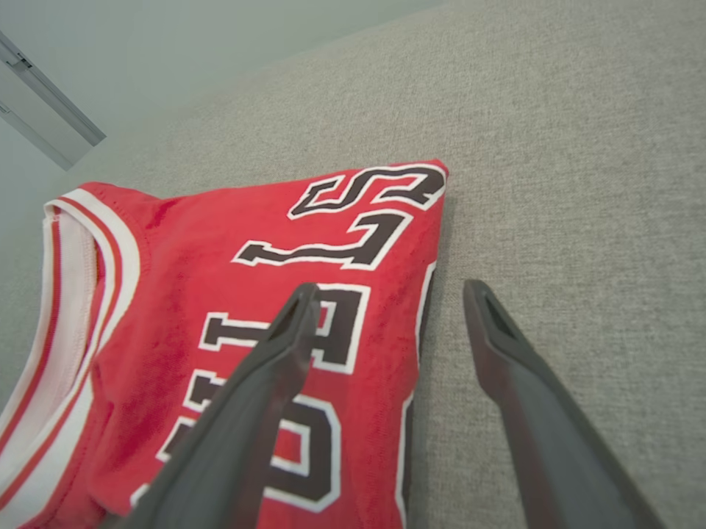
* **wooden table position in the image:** wooden table not visible
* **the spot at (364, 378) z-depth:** 4.1 in
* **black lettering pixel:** (331, 255)
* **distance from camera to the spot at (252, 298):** 5.3 in
